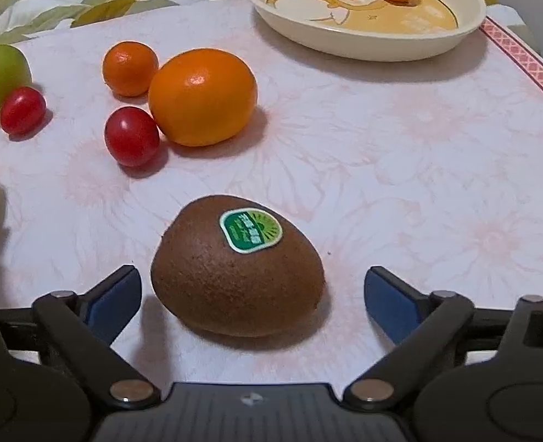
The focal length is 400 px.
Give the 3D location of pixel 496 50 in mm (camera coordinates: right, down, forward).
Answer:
(183, -131, 273)

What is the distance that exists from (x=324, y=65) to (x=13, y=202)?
0.216m

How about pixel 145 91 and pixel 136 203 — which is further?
pixel 145 91

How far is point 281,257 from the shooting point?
125mm

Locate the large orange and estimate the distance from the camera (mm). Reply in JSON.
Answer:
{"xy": [202, 96], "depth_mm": 194}

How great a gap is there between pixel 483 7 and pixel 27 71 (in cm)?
34.4

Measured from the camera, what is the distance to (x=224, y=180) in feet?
0.675

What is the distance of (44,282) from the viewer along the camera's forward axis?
17.1cm

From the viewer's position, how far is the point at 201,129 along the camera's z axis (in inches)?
7.91

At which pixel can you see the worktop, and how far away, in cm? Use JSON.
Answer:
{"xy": [437, 166], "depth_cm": 20.7}

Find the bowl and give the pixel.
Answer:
(459, 26)

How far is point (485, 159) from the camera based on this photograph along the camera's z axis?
209 mm

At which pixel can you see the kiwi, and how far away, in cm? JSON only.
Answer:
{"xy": [239, 268], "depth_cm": 12.1}

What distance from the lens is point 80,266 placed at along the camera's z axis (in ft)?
0.578

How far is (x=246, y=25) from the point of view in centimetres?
29.9

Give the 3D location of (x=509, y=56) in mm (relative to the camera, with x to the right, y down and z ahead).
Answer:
(190, -123, 264)

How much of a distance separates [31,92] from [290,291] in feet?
0.715

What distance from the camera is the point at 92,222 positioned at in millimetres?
192

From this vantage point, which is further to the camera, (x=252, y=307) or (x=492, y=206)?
(x=492, y=206)

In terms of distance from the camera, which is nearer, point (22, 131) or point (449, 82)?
point (22, 131)

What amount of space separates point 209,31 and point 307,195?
0.178 metres
